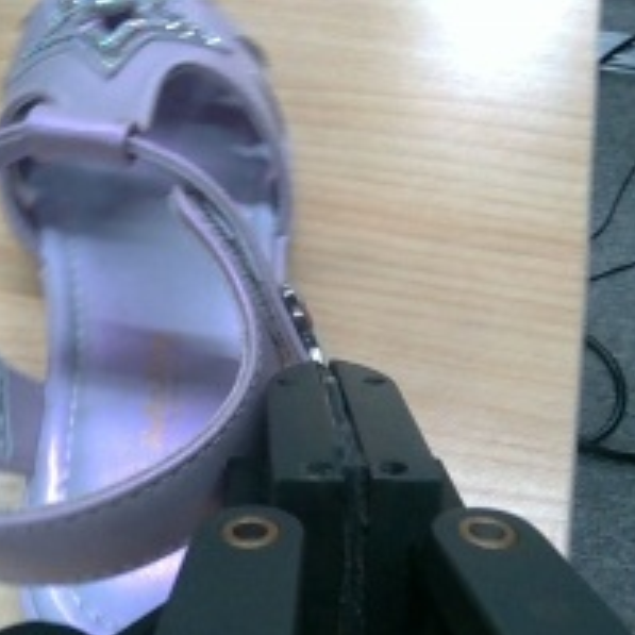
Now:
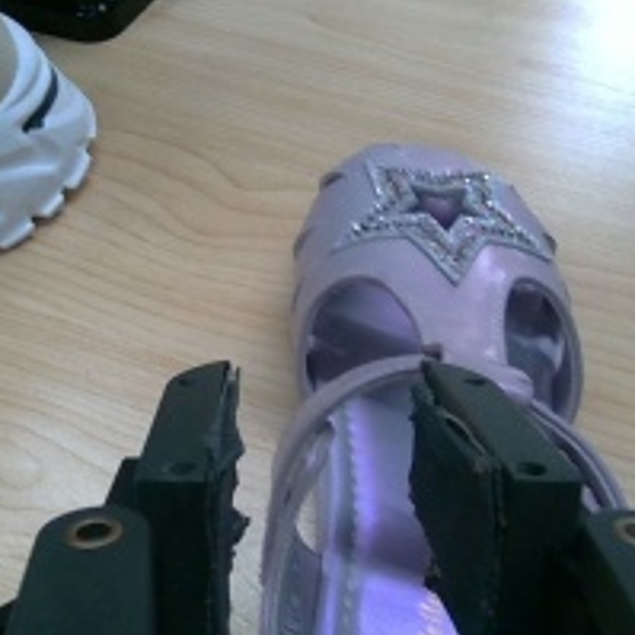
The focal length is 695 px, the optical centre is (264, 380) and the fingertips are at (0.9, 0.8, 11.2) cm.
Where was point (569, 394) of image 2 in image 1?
[282, 200]
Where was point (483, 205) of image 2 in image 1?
[156, 10]
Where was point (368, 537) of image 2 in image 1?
[94, 358]
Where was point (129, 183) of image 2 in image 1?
out of view
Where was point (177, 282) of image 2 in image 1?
out of view
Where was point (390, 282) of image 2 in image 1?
[51, 92]
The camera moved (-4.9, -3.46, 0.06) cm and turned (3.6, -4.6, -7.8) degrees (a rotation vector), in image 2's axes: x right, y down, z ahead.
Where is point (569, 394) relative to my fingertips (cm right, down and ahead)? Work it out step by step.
Match in image 1: (282, 200)
Lens distortion: small
Corrected for the turn = (282, 200) rotated by (-3.6, 4.6, 7.8) degrees = (358, 253)
Parallax in x = 358 - 569 = -211 px
Pixels from centre = 358 - 264 = 94 px
Depth = (focal length · move right - pixels from centre · move ahead) / parallax = (695 · (-4.9) - 94 · 0.06) / (-211) = (-3405.5 - 5.64) / (-211) = -3411.14 / (-211) = 16.2 cm
Right of the camera = (x - centre x) · depth / focal length = (569 - 264) · 16.2 / 695 = 7.1 cm
Down from the camera = (y - centre y) · depth / focal length = (394 - 380) · 16.2 / 695 = 0.3 cm
From the fingertips = (right, down, depth) - fingertips = (7.1, 0.3, 16.2) - (0.9, 0.8, 11.2) = (6.2, -0.5, 5.0) cm
Between the fingers? no
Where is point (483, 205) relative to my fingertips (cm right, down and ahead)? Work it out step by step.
Match in image 1: (156, 10)
Lens distortion: small
Corrected for the turn = (156, 10) rotated by (-3.6, 4.6, 7.8) degrees = (261, 59)
Parallax in x = 261 - 483 = -222 px
Pixels from centre = 261 - 264 = -3 px
Depth = (focal length · move right - pixels from centre · move ahead) / parallax = (695 · (-4.9) - (-3) · 0.06) / (-222) = (-3405.5 - (-0.18)) / (-222) = -3405.32 / (-222) = 15.3 cm
Right of the camera = (x - centre x) · depth / focal length = (483 - 264) · 15.3 / 695 = 4.8 cm
Down from the camera = (y - centre y) · depth / focal length = (205 - 380) · 15.3 / 695 = -3.9 cm
From the fingertips = (right, down, depth) - fingertips = (4.8, -3.9, 15.3) - (0.9, 0.8, 11.2) = (3.9, -4.7, 4.1) cm
Between the fingers? no
